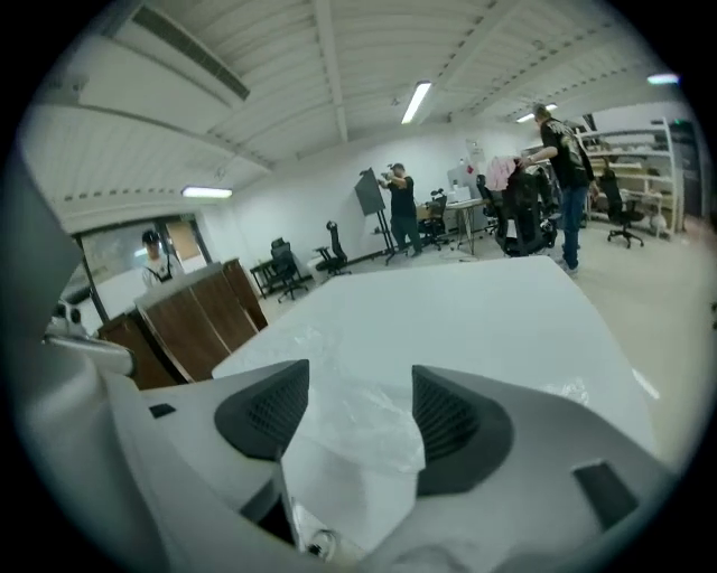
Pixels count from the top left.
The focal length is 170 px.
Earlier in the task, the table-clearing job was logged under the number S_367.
**Question:** Along the viewing direction, how far away is the spot at [418, 208]?
**Answer:** about 2.8 m

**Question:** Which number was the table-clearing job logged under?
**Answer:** S_367

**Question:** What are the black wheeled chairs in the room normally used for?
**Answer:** Sitting at a desk

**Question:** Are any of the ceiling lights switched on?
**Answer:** Yes, several are lit

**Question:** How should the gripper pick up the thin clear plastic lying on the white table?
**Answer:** Pinch a raised fold gently

